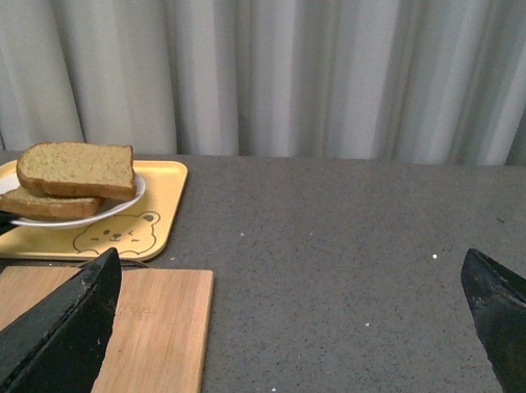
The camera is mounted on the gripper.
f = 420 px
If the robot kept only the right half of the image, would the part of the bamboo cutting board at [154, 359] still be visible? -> No
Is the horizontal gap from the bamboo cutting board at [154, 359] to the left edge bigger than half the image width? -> No
